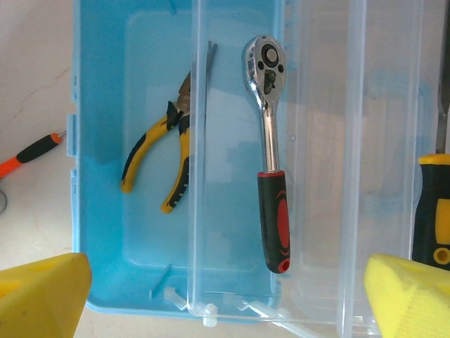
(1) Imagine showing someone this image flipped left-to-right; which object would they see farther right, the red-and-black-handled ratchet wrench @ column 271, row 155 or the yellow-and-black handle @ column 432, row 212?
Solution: the red-and-black-handled ratchet wrench
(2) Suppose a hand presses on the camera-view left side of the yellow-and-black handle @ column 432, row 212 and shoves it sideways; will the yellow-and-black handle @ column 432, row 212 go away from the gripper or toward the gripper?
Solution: away from the gripper
